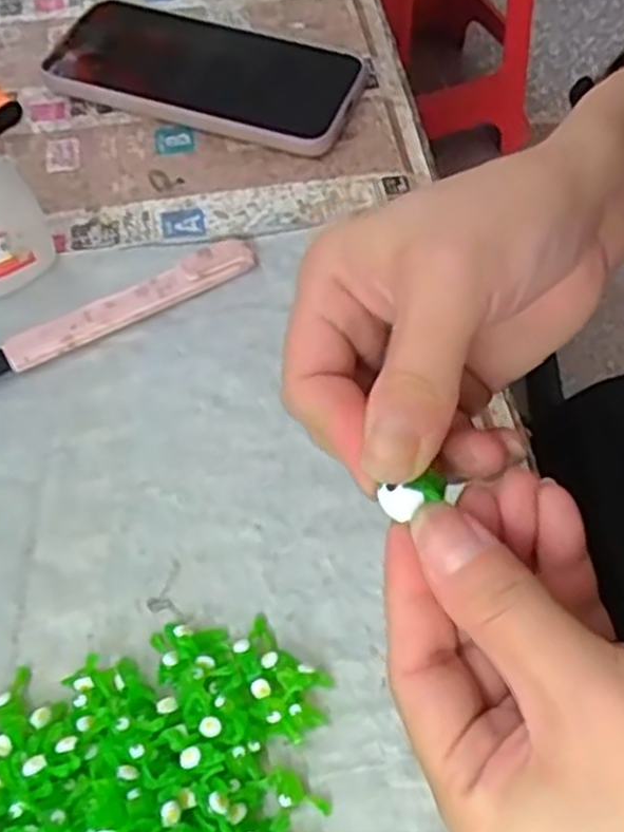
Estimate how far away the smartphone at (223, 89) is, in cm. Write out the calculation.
Edges: (60, 39), (350, 112)
Physical size parallel to the image plane ≈ 16.1 cm
Size in the image = √((350 − 60)² + (112 − 39)²) = 299 px
Focal length ≈ 820 px
Depth = focal length × physical size / size in the image = 820 × 16.1 / 299 = 44.2 cm
